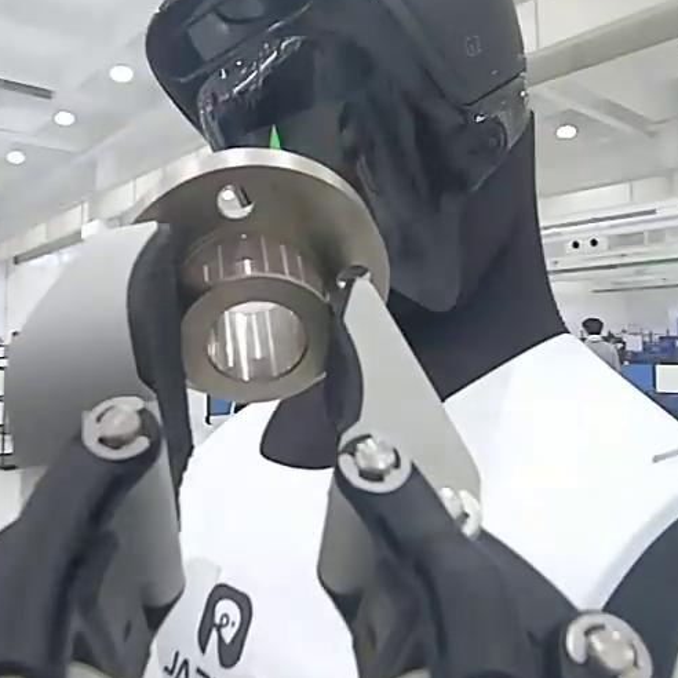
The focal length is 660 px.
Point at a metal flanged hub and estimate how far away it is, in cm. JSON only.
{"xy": [265, 226], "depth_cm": 13.0}
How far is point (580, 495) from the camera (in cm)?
25.5
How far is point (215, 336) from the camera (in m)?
0.138
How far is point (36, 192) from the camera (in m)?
8.326
